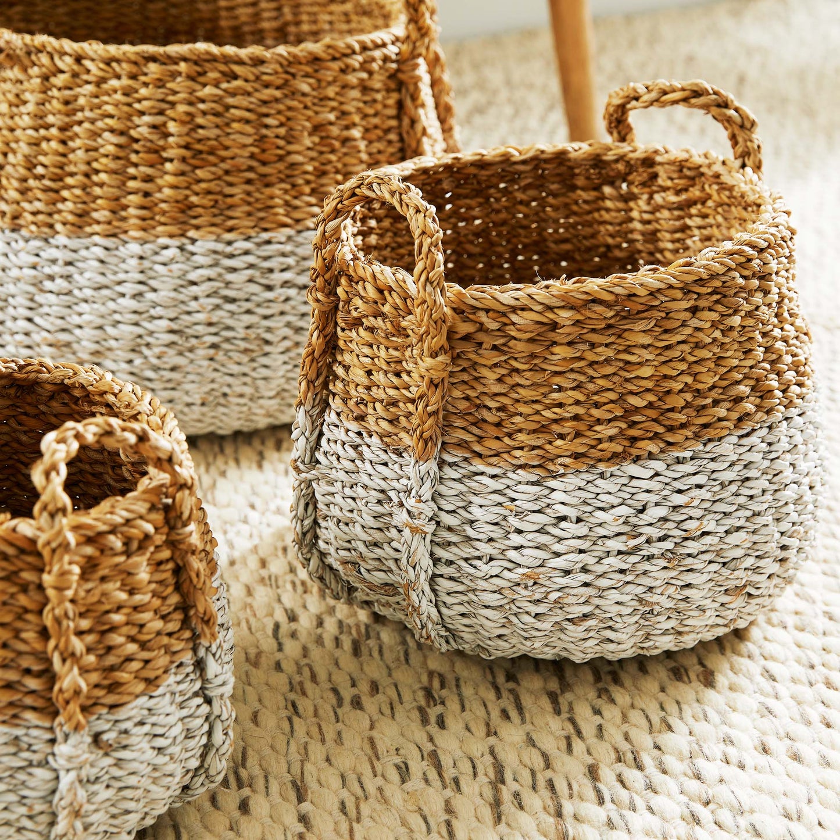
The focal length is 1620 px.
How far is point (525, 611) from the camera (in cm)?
111.2
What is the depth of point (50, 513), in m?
0.941
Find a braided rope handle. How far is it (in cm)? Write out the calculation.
Position in the image: (424, 396)
Opposite edges: (370, 174), (420, 637)
Size in pixels = √((420 - 370)² + (637 - 174)²) = 466 px
Real size ≈ 32.0 cm
Depth = focal length × real size / size in pixels = 1620 × 32.0 / 466 = 111.2 cm
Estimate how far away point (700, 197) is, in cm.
131.0
